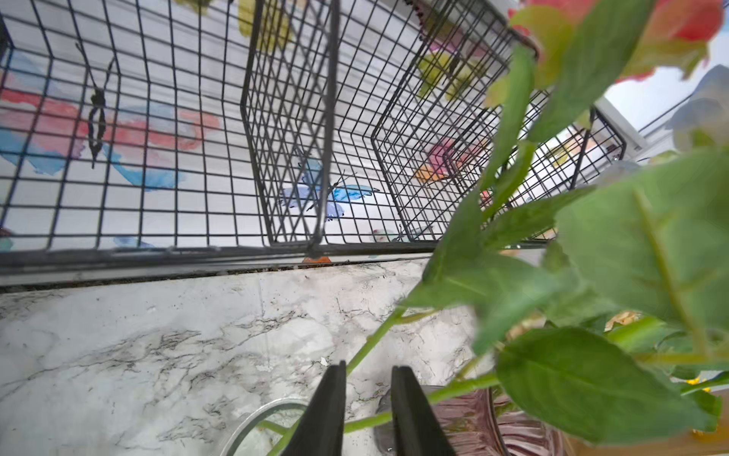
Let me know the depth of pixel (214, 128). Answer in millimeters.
225 millimeters
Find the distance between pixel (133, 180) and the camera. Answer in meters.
0.24 meters
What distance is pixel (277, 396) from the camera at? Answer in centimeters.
33 centimeters
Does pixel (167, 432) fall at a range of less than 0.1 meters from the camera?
no
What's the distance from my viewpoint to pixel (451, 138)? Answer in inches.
13 inches
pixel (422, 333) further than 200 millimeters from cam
yes
